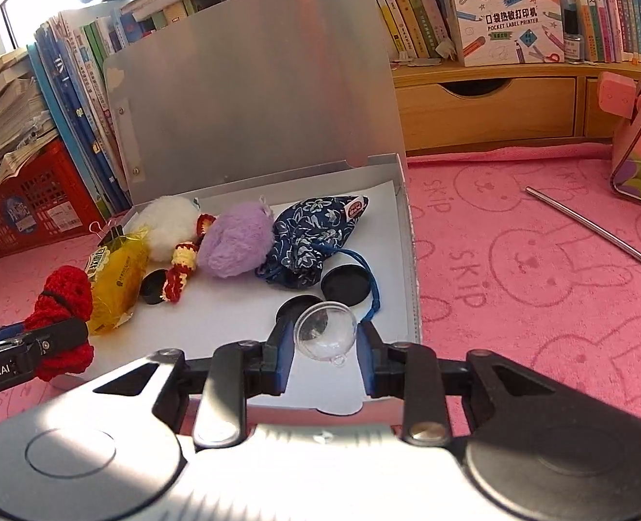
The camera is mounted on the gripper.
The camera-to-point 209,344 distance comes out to 24.0cm.
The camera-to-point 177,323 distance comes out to 26.3cm.
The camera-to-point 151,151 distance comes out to 36.5cm.
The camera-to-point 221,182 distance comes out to 37.4cm.
